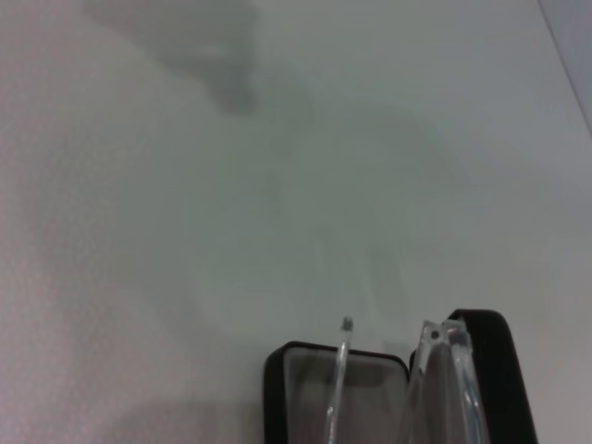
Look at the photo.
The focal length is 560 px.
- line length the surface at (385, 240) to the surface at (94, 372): 17 cm
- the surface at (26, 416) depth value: 19 cm
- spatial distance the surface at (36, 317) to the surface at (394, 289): 17 cm
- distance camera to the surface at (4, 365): 19 cm
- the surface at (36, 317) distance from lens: 20 cm
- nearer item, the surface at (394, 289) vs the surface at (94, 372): the surface at (94, 372)
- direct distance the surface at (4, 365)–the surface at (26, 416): 2 cm
